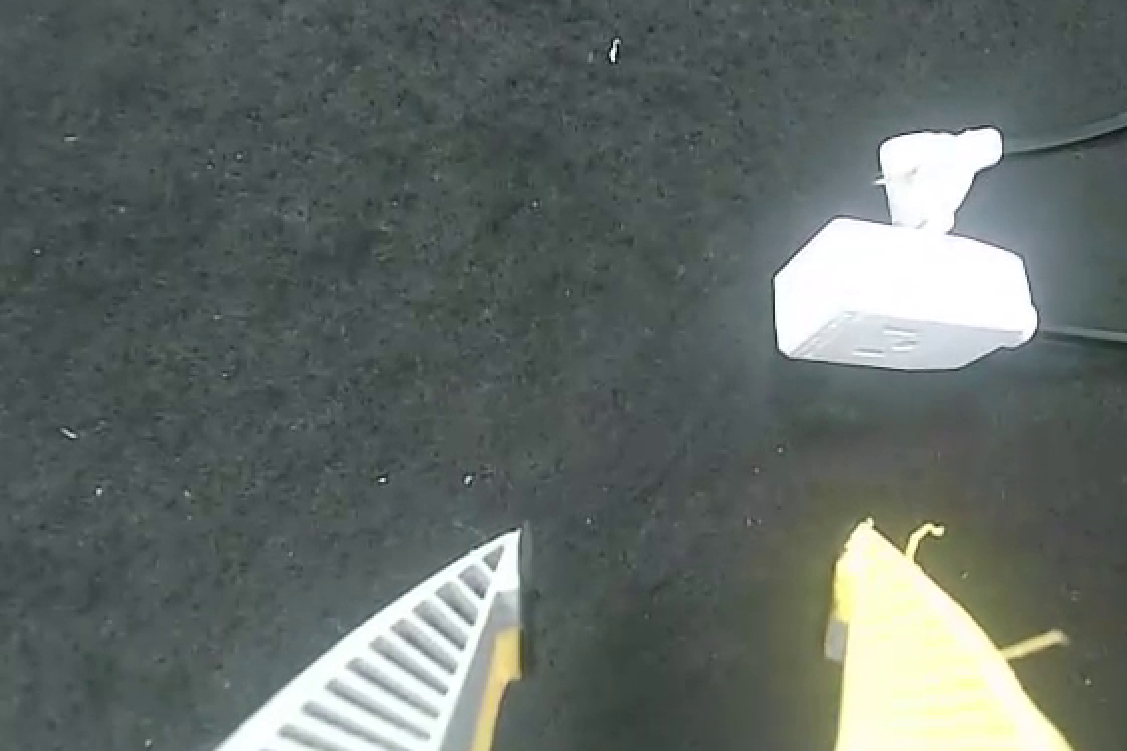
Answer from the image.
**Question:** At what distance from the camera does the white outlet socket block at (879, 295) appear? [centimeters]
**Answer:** About 18.3 centimeters.

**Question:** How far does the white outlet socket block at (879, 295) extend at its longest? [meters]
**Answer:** Somewhere around 0.056 meters.

